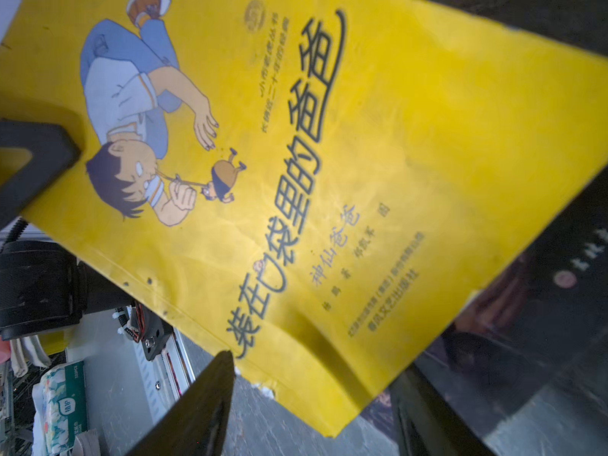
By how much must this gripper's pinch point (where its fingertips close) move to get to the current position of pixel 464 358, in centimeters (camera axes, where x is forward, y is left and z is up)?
(2.1, -7.2, -0.8)

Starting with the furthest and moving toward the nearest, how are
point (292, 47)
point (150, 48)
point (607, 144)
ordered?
point (150, 48) → point (292, 47) → point (607, 144)

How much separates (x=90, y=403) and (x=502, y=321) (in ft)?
2.36

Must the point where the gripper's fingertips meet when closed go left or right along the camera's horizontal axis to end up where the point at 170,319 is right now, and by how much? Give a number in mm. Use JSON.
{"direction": "left", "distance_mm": 64}

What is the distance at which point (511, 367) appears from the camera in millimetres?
107

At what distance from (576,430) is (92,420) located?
2.354ft

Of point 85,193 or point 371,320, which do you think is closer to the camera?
point 371,320

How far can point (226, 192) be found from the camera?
10.4 centimetres

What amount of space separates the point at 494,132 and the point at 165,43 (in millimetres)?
119

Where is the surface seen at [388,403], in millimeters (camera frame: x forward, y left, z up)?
(143, -47, -90)

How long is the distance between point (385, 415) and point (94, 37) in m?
0.22

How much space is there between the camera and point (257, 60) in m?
0.09

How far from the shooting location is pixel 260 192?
9.8 centimetres

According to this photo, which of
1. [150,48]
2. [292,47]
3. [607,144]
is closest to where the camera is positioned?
[607,144]

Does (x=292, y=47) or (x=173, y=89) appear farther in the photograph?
(x=173, y=89)

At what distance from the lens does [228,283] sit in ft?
0.36

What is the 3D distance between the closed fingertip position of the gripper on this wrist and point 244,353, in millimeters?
31

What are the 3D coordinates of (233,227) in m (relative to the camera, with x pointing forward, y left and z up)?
(0.106, 0.029, 0.001)

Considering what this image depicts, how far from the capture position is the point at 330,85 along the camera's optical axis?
0.254ft

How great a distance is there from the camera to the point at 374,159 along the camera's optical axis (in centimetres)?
7.6

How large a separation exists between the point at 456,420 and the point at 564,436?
0.08 m

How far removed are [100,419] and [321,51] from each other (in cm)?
67.3

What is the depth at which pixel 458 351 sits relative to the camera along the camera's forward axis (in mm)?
118

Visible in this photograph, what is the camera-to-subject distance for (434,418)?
0.211ft

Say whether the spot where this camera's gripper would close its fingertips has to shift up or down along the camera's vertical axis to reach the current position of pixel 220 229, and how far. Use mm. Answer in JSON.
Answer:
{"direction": "up", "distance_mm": 47}

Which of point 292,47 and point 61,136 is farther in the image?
point 61,136

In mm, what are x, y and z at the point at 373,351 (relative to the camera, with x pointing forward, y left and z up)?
(89, -24, -40)
